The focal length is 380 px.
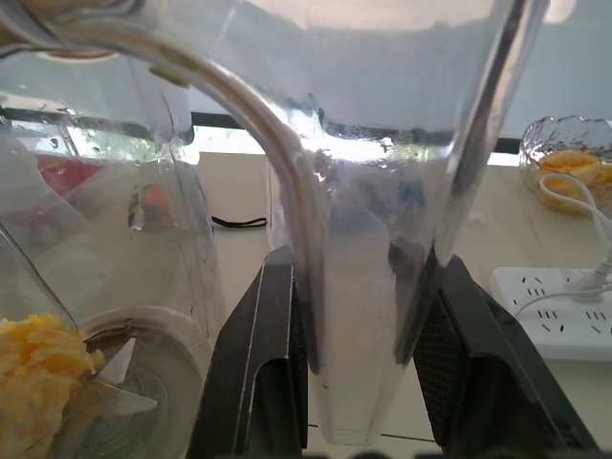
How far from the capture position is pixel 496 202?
1.665 feet

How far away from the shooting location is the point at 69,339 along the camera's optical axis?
0.13 m

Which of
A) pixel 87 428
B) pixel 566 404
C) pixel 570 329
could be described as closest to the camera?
pixel 566 404

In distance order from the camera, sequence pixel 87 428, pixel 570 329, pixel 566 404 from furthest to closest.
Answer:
pixel 570 329
pixel 87 428
pixel 566 404

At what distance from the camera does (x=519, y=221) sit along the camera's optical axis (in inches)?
18.83

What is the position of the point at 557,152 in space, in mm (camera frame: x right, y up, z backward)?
(341, 106, -507)

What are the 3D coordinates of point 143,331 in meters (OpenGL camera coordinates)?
(-0.063, -0.039, -0.146)

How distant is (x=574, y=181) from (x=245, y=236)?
392 mm

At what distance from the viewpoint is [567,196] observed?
0.46 m

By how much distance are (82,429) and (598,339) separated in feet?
1.24

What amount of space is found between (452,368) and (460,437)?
0.046 ft

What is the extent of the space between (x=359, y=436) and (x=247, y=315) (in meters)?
0.06

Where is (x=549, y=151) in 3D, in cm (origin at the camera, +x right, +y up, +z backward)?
(34.4, 11.2, -52.7)

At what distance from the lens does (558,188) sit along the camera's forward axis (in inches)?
18.45

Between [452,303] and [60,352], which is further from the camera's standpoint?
[60,352]

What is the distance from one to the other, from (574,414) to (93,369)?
136 mm

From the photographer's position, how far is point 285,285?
7.1 centimetres

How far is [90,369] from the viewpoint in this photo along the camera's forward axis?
12.9cm

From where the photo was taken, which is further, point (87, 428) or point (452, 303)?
point (87, 428)

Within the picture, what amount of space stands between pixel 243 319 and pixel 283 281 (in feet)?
0.04

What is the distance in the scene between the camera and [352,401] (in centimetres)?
9.0

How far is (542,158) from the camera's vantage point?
498mm
